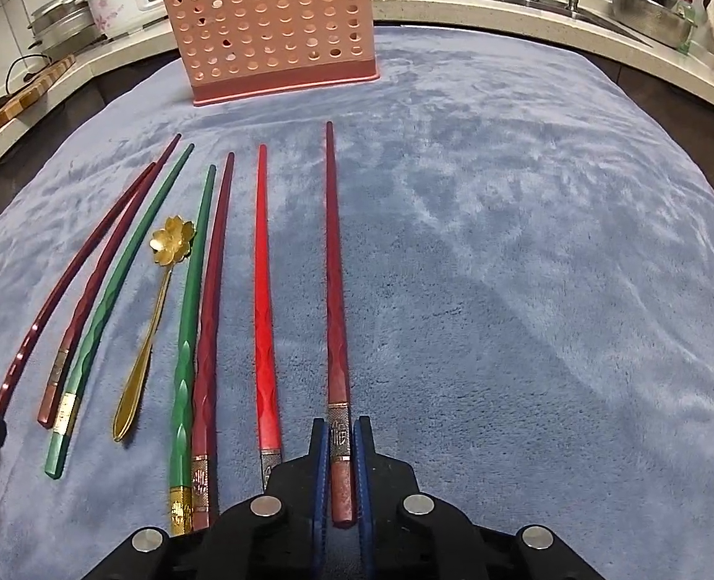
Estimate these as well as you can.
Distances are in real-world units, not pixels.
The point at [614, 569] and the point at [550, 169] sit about 21.1 cm from each other.
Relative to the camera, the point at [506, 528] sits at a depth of 9.6 cm.
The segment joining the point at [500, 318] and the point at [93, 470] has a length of 17.6 cm.
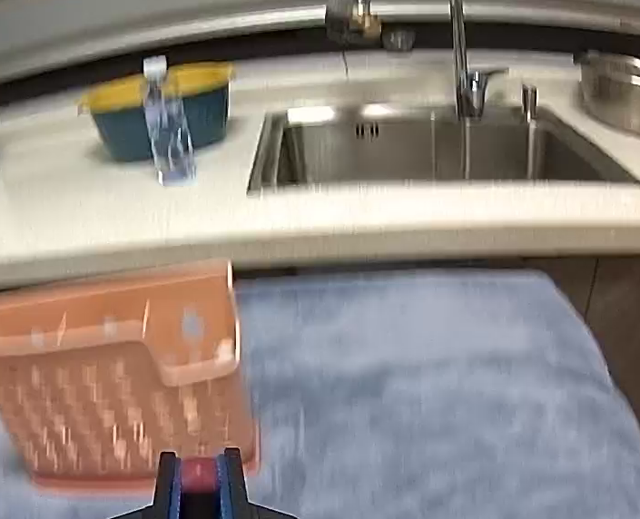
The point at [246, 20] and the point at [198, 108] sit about 35.2 cm from each other.
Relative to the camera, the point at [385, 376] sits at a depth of 46.9 cm.
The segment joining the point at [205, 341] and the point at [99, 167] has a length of 64.3 cm.
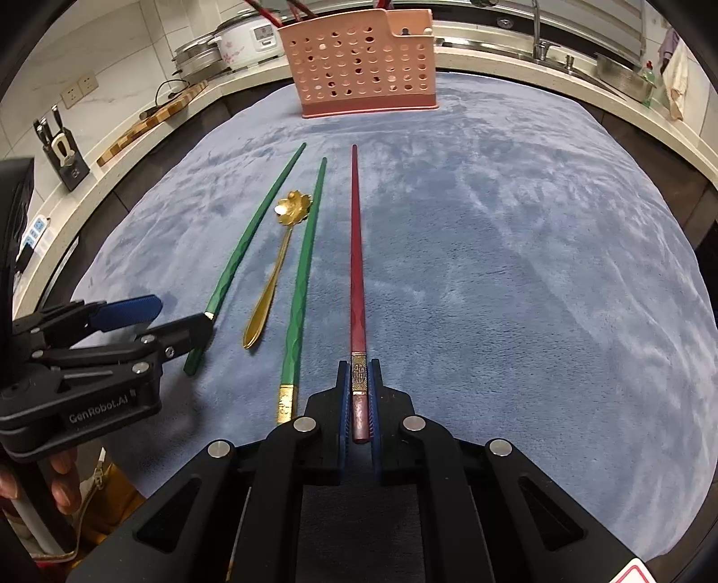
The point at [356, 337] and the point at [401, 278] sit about 4.3 cm from each other.
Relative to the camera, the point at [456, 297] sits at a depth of 13.6 cm.
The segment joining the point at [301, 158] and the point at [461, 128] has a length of 16.5 cm.
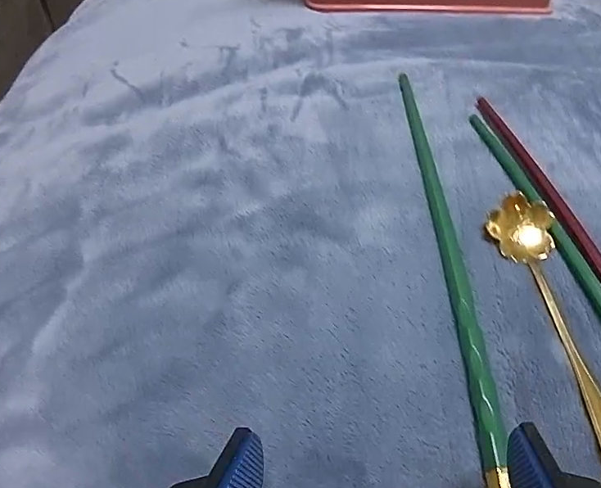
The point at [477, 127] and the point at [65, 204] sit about 19.4 cm from each other.
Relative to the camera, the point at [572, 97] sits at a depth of 24.0 cm.
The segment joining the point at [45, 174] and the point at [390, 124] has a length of 16.9 cm.
